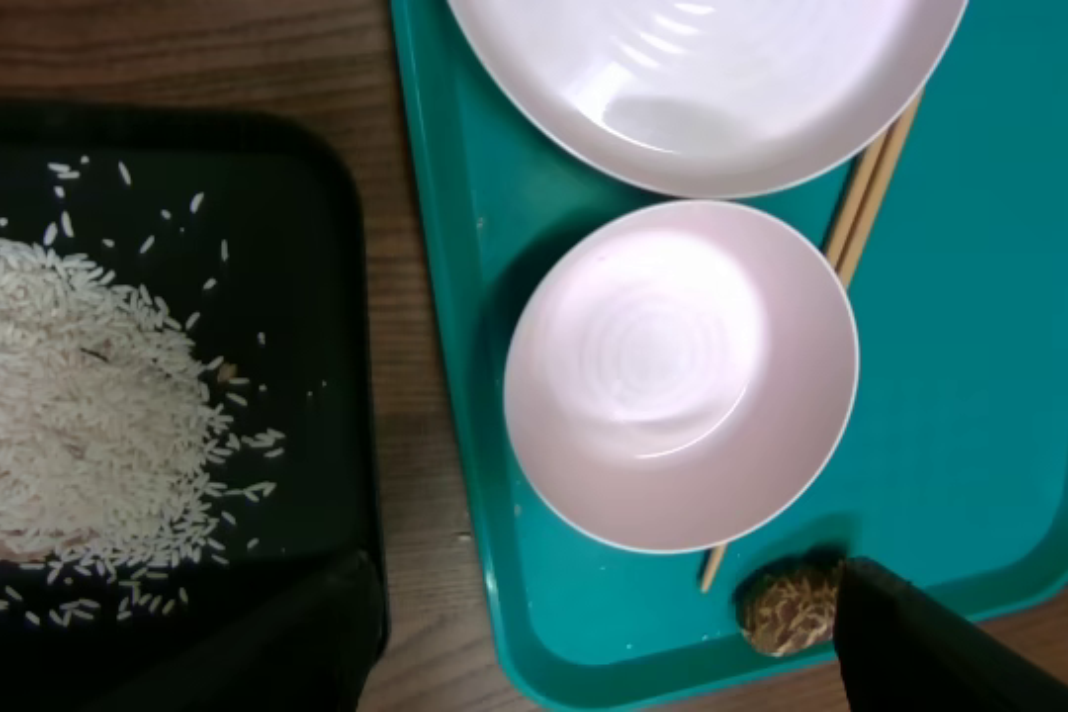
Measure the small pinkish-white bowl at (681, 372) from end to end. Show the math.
True span ≈ 11.8 cm
Opposite edges: (505, 377), (857, 377)
Span in the image = 857 − 505 = 352 px
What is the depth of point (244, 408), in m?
0.222
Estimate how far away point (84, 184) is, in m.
0.194
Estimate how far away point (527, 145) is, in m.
0.221
